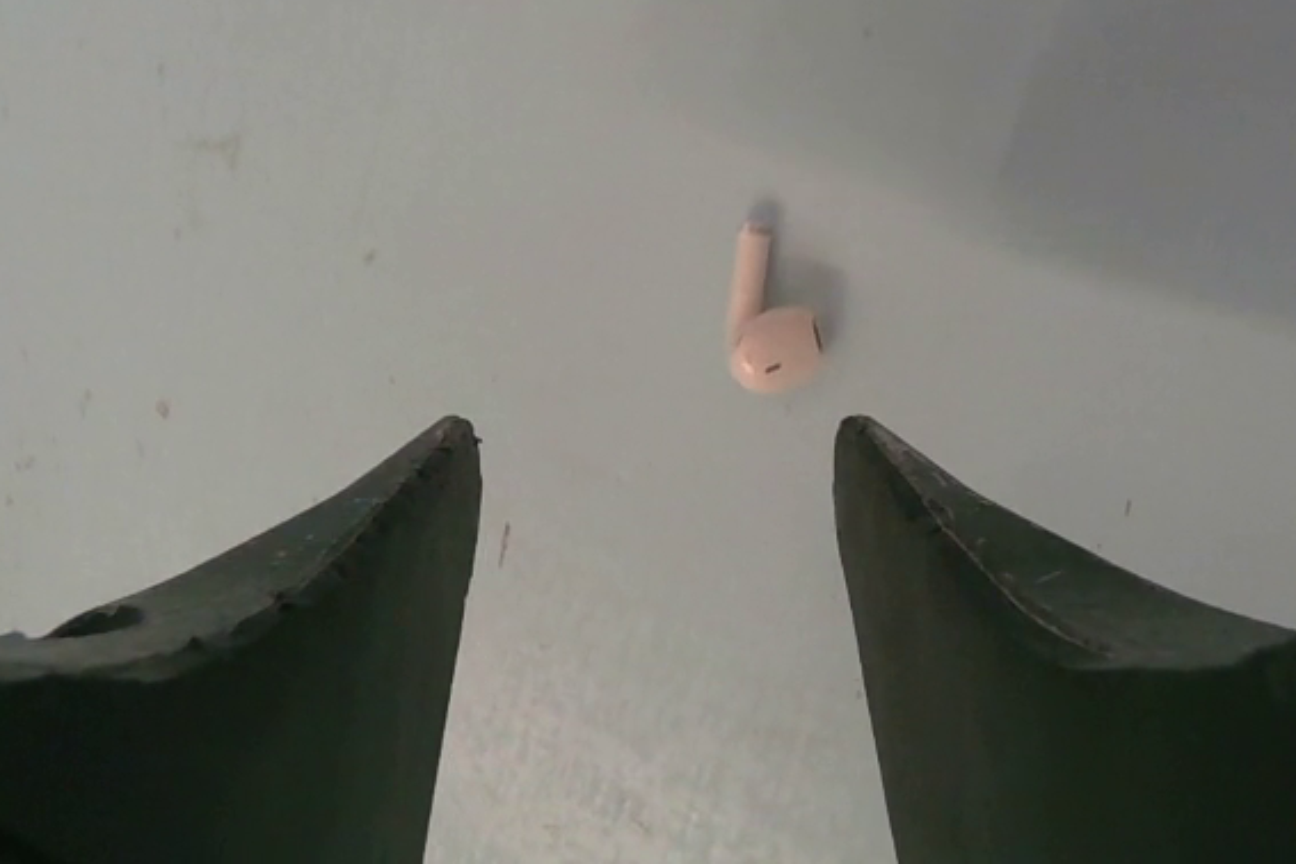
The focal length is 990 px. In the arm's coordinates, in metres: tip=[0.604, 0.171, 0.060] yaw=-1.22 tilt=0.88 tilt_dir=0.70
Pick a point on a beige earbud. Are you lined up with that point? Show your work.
Beige earbud: at (773, 337)
Spot straight below the gripper: (744, 392)
Gap right in the picture: about 0.006 m
Gap up in the picture: about 0.012 m
Picture right, in the arm's axes = (cos(yaw), sin(yaw)) = (cos(-1.22), sin(-1.22)) = (0.344, -0.939)
Picture up, in the arm's axes = (-sin(yaw), cos(yaw)) = (0.939, 0.344)
Move = gap right * picture right + gap up * picture up = 0.006 * (0.344, -0.939) + 0.012 * (0.939, 0.344) = (0.013, -0.002) m
New position = tip + move = (0.604, 0.171) + (0.013, -0.002) = (0.617, 0.169) m
Length of the move = sqrt(0.013^2 + (-0.002)^2) = 0.013 m
Lined up (within 0.02 m)? 0.013 < 0.02, so yes
